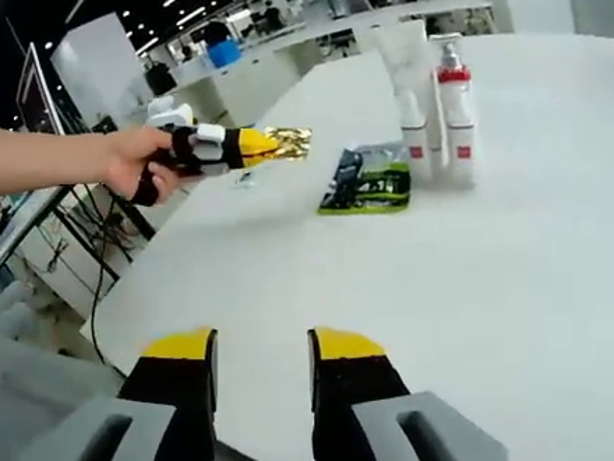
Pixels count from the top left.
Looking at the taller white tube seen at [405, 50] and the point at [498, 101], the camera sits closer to the taller white tube seen at [405, 50].
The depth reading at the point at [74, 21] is 256.8 centimeters.
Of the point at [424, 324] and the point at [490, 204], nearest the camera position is the point at [424, 324].
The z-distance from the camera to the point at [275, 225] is 38.4 centimeters.
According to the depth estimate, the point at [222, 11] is 430.2 centimeters from the camera.
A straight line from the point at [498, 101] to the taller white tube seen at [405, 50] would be 28.9 centimeters long.
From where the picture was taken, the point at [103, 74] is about 313.1 centimeters away.
